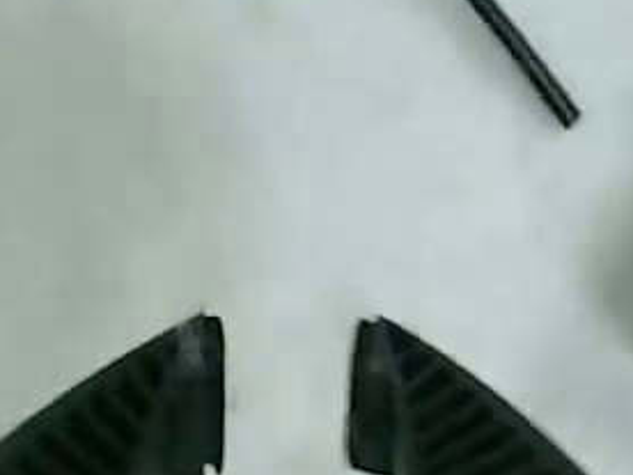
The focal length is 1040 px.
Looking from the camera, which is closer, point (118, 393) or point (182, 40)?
point (118, 393)

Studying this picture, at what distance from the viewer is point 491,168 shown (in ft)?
0.603

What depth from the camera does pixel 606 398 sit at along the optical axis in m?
0.184

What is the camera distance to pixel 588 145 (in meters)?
0.185

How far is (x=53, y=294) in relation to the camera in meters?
0.182

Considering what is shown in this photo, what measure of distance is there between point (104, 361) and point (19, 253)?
0.080ft

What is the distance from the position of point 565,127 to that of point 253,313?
64 millimetres

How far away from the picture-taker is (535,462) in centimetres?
10.5

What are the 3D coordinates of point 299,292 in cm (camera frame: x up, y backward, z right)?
(-1.0, -18.3, -0.3)

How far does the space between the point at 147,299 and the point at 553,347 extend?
0.071 metres

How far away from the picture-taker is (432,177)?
0.601ft

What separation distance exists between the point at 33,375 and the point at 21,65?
0.182 ft

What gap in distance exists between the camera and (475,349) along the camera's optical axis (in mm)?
183

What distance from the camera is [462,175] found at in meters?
0.184

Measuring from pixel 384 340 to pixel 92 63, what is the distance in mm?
88

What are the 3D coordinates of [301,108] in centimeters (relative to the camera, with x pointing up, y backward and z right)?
(2.3, -18.3, -0.3)

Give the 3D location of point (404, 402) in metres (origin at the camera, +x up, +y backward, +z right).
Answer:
(-0.018, -0.115, 0.010)

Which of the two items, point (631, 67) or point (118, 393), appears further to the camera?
point (631, 67)

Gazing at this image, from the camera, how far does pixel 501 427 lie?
110 mm

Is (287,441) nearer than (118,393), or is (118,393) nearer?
(118,393)

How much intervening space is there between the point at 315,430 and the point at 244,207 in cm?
4.1
